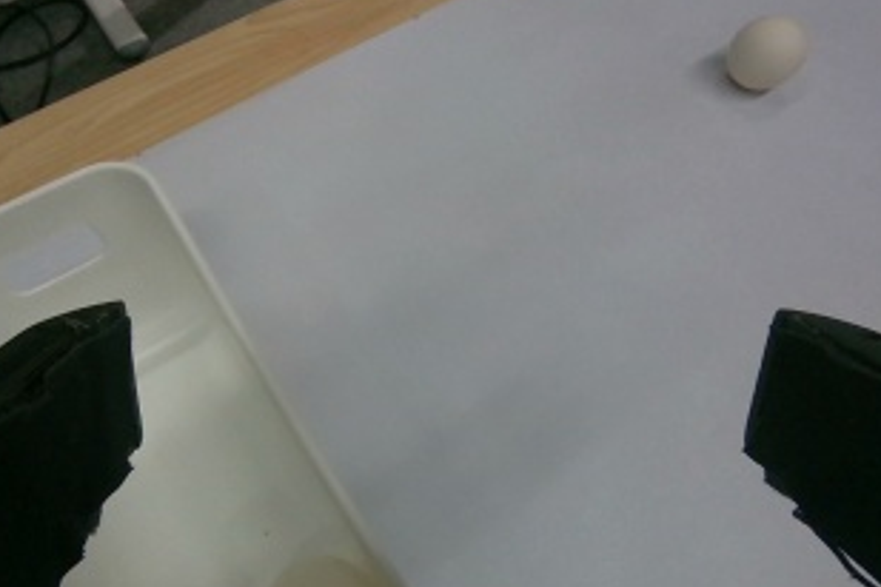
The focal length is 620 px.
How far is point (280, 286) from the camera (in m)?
0.313
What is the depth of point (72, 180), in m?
0.227
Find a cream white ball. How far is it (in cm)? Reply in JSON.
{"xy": [768, 47], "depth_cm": 34.0}
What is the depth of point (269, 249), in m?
0.324
